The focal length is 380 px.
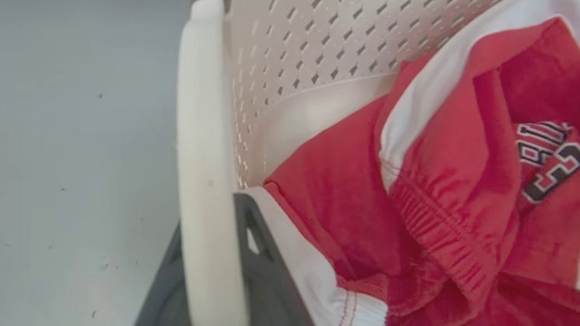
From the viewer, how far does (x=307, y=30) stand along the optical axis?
0.601 ft

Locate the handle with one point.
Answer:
(201,136)

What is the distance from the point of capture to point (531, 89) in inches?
8.24

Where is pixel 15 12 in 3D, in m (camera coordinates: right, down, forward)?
(-0.195, -0.108, 0.238)

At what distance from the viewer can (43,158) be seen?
22.5 cm

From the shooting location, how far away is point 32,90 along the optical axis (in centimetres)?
23.1

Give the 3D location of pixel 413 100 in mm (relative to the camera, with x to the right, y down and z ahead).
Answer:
(58, -30, 191)

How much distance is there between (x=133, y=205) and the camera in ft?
0.746

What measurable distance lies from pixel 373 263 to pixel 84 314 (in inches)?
6.61

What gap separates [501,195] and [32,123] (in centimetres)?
26.6

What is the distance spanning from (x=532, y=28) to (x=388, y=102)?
2.78 inches

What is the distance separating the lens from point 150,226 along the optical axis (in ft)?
0.740

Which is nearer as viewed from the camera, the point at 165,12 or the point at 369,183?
the point at 369,183

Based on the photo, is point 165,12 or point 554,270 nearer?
point 554,270

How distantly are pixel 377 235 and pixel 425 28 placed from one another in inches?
4.36

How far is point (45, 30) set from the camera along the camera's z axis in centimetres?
23.9

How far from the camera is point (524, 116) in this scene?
211 millimetres

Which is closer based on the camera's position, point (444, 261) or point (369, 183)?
point (444, 261)
